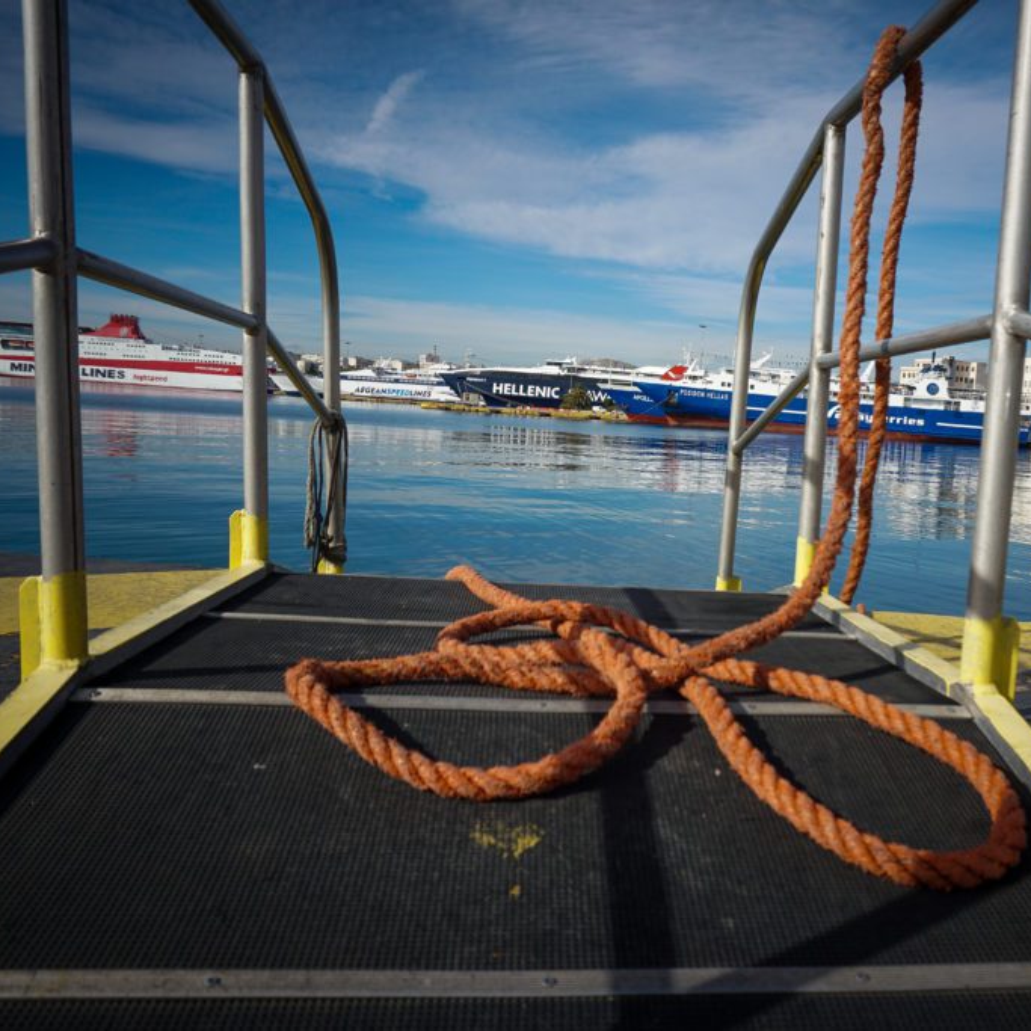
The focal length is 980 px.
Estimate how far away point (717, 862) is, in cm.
107.5
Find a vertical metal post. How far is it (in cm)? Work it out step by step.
Location: (252, 337)
Edge pixels: (252, 560), (257, 68)
Size in the image = √((257 - 252)² + (560 - 68)²) = 492 px
Actual size ≈ 98.0 cm
Distance from the camera = focal length · actual size / size in the image = 980 · 98.0 / 492 = 195.2 cm
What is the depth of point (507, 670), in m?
1.371
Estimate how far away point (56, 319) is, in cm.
121.6
